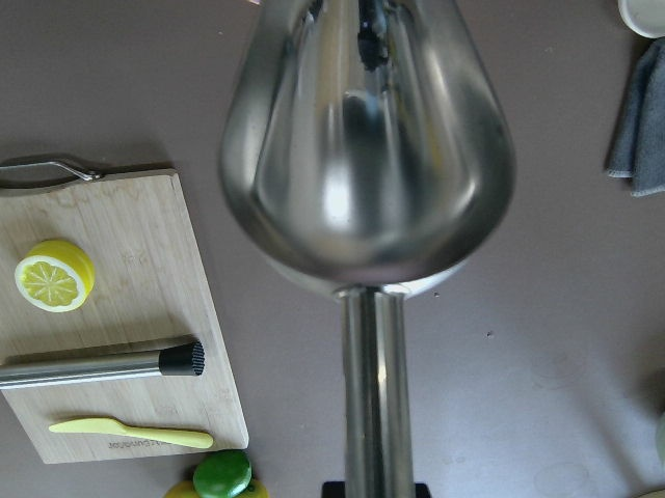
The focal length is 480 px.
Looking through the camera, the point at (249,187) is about 4.9 in away.
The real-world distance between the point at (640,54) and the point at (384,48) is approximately 13.7 in.
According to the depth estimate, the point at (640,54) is 14.4 in from the camera.
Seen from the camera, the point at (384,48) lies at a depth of 4.6 in.
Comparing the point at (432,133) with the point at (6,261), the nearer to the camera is the point at (432,133).
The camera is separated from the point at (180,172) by 15.9 in.
